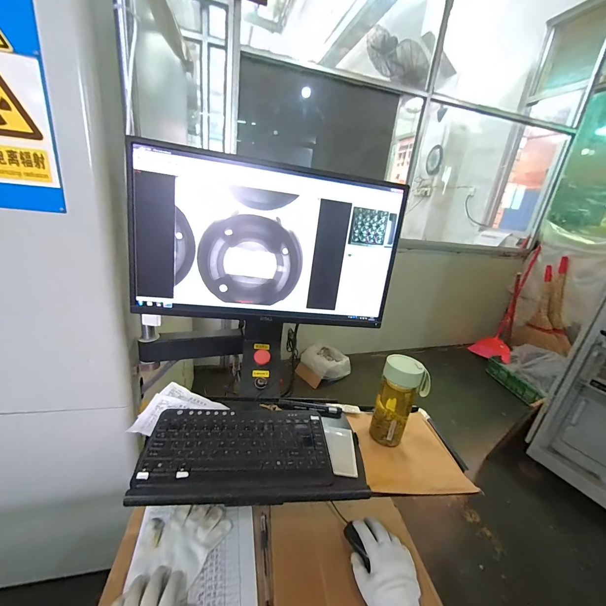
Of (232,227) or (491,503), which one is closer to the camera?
(232,227)

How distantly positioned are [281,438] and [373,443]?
0.650 ft

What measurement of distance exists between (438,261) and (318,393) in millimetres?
1503

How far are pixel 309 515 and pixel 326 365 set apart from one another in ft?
4.714

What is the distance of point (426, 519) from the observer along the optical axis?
3.984ft

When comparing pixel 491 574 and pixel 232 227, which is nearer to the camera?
pixel 232 227

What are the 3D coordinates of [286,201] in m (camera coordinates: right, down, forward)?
(-0.034, -0.206, 0.576)

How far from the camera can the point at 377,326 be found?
68.3 cm

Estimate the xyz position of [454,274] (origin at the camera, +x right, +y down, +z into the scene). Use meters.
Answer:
(1.316, -0.250, 2.464)

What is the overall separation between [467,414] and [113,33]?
2.432m

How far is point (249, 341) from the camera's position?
74.8 cm

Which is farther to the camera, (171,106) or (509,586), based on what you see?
(171,106)

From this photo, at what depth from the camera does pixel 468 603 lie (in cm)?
103.6

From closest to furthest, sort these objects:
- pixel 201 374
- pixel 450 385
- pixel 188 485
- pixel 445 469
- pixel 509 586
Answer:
pixel 188 485 < pixel 445 469 < pixel 509 586 < pixel 201 374 < pixel 450 385

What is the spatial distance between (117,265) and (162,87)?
1.075 meters

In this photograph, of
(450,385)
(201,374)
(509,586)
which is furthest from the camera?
(450,385)

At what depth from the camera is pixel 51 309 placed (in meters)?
0.825

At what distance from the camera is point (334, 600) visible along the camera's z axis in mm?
488

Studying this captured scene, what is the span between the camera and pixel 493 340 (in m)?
2.417

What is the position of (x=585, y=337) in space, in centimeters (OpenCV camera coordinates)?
(119.7, 14.7, 120.2)

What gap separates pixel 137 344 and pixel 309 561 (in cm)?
60.0

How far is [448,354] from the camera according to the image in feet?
7.942

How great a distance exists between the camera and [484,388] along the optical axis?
6.933 feet
